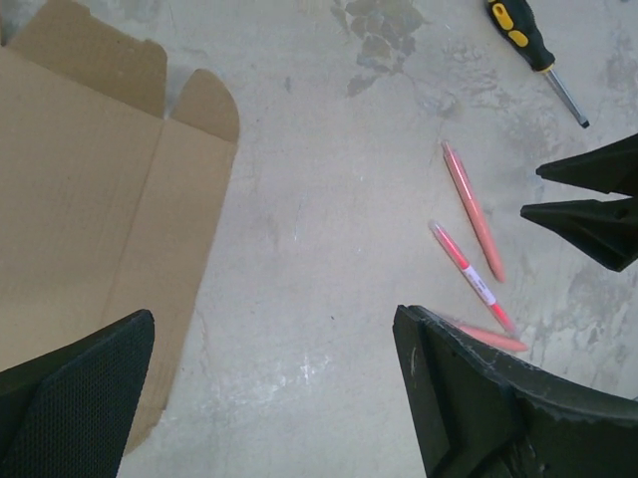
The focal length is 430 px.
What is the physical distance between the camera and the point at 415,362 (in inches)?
5.50

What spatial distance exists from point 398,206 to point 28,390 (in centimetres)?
31.4

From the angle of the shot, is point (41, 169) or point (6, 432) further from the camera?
point (41, 169)

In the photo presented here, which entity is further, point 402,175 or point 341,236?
point 402,175

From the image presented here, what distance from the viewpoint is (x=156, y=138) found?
0.27 metres

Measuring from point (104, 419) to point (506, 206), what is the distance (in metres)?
0.41

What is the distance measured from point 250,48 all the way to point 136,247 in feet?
0.53

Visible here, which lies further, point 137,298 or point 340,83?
point 340,83

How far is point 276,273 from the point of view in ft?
1.00

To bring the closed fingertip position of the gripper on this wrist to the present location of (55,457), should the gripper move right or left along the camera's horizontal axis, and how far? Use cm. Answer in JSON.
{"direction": "left", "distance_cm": 4.2}

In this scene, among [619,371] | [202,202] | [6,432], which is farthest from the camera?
[619,371]

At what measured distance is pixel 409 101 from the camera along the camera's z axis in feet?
1.23

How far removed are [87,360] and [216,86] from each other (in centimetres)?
20.9

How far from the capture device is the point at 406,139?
14.56 inches

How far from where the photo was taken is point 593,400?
0.08 metres

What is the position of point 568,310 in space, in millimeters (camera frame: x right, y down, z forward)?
(274, 78, 476)

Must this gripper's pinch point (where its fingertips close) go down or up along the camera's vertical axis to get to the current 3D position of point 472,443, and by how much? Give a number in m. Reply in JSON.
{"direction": "down", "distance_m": 0.021}

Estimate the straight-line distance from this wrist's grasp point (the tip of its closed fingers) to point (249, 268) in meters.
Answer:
0.15

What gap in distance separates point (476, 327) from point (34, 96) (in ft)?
1.26

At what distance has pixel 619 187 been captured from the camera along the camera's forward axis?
333 millimetres

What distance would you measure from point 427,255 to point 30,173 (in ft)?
0.97

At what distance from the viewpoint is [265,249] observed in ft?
0.99

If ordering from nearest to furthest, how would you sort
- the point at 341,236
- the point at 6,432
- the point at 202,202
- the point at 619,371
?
1. the point at 6,432
2. the point at 202,202
3. the point at 341,236
4. the point at 619,371

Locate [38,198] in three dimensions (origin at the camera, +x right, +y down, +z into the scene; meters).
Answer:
(-0.157, -0.023, 0.233)

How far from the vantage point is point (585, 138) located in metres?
0.51

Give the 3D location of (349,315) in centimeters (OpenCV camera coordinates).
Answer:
(2.3, 5.9, 33.3)

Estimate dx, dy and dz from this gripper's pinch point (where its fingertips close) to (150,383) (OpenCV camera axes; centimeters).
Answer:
(-8.8, 6.2, 10.5)
